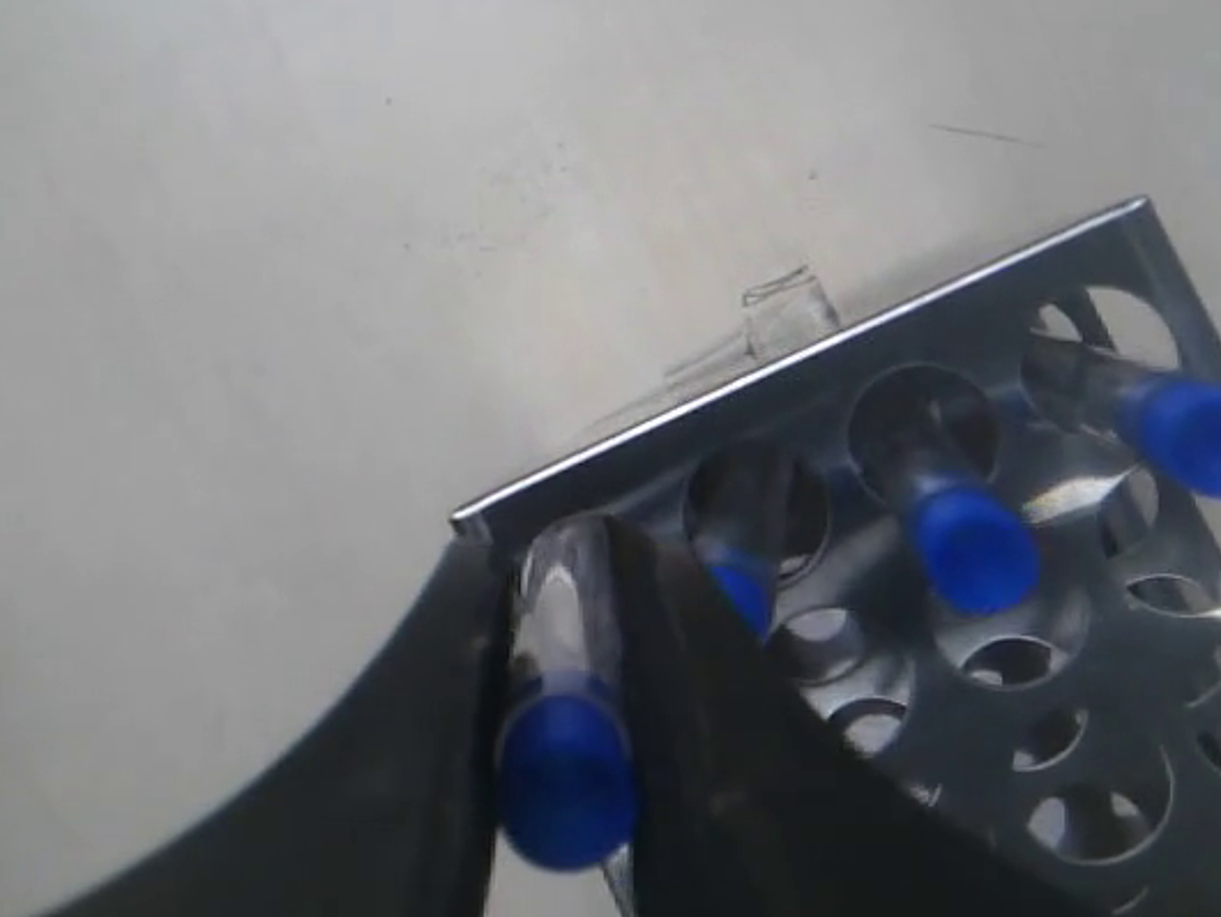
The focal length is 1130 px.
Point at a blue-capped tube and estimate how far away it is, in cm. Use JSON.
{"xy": [1206, 434], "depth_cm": 12.3}
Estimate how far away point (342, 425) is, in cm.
25.4
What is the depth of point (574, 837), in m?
0.10
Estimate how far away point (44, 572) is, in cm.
26.0
